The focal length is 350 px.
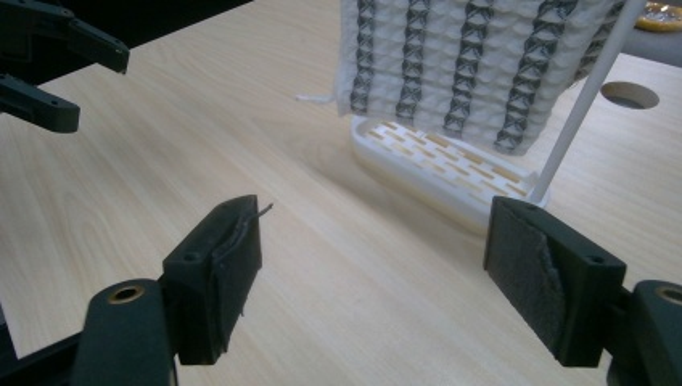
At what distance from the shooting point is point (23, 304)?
24.3cm

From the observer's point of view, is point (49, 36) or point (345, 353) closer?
point (345, 353)

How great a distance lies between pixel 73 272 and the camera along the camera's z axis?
25.8 cm

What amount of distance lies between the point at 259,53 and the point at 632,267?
443mm

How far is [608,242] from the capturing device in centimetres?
23.8

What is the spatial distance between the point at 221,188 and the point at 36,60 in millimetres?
400

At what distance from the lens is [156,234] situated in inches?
10.85

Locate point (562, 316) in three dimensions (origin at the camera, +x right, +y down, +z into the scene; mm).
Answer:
(45, 25, 70)

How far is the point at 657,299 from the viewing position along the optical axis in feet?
0.197

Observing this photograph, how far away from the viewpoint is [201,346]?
6.9 cm

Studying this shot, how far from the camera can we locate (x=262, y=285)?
238 mm

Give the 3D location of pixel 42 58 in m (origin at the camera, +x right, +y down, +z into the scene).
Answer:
(-0.410, -0.185, 0.478)

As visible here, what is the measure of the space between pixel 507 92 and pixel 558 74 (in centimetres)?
2.7

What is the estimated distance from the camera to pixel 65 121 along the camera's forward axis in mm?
218

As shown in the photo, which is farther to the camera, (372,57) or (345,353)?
(372,57)

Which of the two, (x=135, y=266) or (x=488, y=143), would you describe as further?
(x=135, y=266)

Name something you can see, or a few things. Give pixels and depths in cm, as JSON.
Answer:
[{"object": "white slotted drying rack", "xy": [435, 164], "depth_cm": 28.4}]

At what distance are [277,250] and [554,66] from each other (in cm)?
20.3
